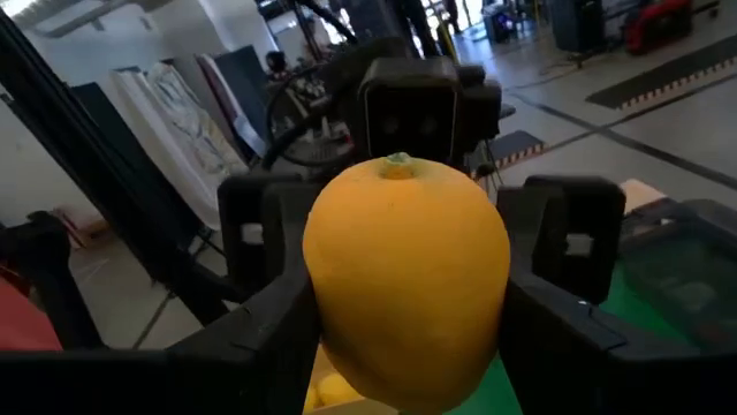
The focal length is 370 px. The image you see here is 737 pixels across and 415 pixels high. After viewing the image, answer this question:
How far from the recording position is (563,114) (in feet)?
9.708

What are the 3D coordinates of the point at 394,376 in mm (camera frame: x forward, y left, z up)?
(91, -5, -40)

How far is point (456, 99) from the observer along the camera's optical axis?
17.0 centimetres

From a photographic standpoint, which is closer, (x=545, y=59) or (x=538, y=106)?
(x=538, y=106)

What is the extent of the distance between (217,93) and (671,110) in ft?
15.134

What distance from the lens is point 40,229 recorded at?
45.1 centimetres

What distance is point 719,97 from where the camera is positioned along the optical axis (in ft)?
7.663

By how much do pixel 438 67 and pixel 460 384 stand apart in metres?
0.133

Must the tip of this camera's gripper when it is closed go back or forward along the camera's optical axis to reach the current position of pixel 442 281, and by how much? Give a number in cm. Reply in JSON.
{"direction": "back", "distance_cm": 2.8}

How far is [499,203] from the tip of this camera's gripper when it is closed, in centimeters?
6.0

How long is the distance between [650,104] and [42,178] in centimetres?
564.9

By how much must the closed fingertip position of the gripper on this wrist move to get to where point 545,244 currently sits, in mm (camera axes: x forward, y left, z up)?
(47, -61, 4)

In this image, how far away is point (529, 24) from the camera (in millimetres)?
4816

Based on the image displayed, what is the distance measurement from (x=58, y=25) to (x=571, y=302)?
5498mm

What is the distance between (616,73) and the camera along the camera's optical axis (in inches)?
126.12

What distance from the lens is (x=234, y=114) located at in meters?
4.805

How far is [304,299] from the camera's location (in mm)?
83

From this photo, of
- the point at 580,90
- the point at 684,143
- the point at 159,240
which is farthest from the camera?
the point at 580,90

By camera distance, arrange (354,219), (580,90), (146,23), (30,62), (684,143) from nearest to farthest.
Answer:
1. (354,219)
2. (30,62)
3. (684,143)
4. (580,90)
5. (146,23)

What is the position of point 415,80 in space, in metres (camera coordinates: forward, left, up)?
(0.166, -0.019, 0.057)

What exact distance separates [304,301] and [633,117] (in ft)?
10.154

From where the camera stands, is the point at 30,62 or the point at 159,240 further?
the point at 159,240

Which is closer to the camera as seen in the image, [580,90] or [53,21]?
[580,90]

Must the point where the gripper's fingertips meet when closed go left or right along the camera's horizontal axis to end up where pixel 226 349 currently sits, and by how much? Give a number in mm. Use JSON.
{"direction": "left", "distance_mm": 33}

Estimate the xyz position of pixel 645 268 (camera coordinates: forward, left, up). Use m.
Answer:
(0.504, -0.368, -0.078)

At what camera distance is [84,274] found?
4242 mm

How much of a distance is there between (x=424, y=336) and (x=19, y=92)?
530mm
